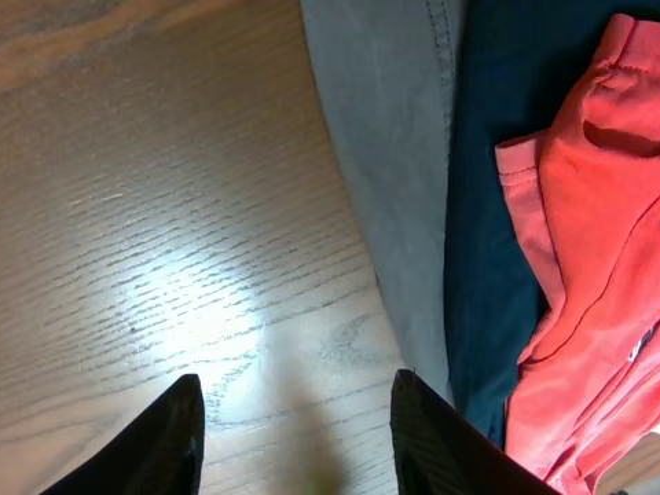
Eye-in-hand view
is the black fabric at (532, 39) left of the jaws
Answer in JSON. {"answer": false}
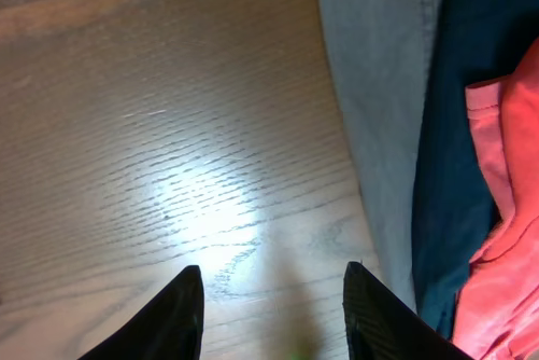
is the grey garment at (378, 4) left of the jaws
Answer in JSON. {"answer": false}
